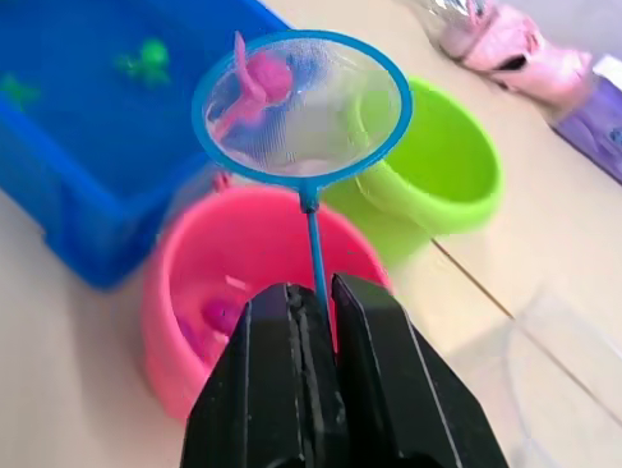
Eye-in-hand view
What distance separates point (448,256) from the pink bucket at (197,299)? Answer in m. 0.220 m
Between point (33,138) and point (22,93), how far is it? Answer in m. 0.093 m
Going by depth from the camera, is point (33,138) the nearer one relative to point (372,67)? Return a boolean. False
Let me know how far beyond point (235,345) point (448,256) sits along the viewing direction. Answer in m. 0.326 m
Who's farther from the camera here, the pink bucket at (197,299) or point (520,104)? Point (520,104)
